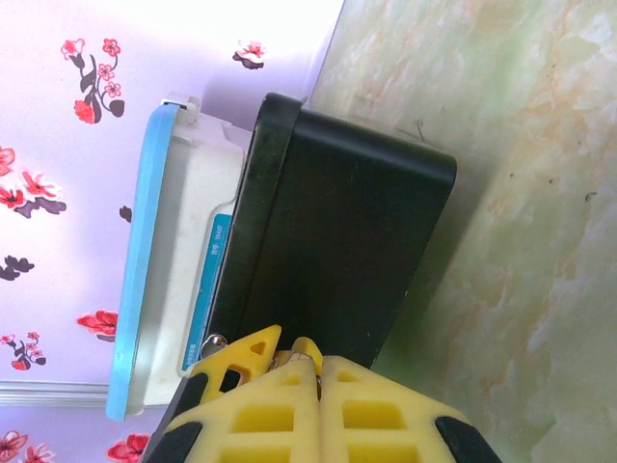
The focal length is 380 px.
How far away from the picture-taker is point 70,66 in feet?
1.59

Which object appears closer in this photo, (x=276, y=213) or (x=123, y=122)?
(x=276, y=213)

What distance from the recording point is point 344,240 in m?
0.17

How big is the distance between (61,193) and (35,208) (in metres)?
0.05

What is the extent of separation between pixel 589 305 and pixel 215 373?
14.0cm

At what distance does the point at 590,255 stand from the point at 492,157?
7.5 cm

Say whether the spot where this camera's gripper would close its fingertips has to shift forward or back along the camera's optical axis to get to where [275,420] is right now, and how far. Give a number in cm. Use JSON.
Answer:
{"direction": "back", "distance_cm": 2.0}

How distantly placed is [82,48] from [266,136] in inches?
18.48

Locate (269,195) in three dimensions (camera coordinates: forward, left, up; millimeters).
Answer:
(160, 18, 16)

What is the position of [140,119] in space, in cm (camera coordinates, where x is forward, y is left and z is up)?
(53.5, 24.5, 16.2)

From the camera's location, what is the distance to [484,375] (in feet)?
0.59

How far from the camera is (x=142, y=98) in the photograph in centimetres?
52.1

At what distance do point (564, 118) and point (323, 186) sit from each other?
0.11 meters

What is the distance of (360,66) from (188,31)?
9.69 inches

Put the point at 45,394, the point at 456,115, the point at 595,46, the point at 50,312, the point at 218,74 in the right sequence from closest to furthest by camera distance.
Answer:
1. the point at 595,46
2. the point at 456,115
3. the point at 218,74
4. the point at 50,312
5. the point at 45,394

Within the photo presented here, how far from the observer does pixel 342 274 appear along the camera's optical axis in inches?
6.80

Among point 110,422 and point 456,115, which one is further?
point 110,422

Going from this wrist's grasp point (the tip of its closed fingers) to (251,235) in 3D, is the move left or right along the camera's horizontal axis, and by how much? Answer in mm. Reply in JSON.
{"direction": "left", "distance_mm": 28}

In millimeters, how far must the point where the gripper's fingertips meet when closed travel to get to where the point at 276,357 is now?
49

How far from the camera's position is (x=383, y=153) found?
153mm

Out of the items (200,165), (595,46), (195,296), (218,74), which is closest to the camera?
(595,46)

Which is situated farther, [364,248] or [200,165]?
[200,165]

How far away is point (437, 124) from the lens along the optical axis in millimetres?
251

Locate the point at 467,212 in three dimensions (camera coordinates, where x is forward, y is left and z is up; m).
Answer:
(0.211, -0.088, 0.011)

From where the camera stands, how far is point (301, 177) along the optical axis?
0.16 meters

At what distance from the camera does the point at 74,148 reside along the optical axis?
0.54 meters

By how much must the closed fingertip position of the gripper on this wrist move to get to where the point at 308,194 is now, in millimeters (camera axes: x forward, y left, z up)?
(66, 3, 52)
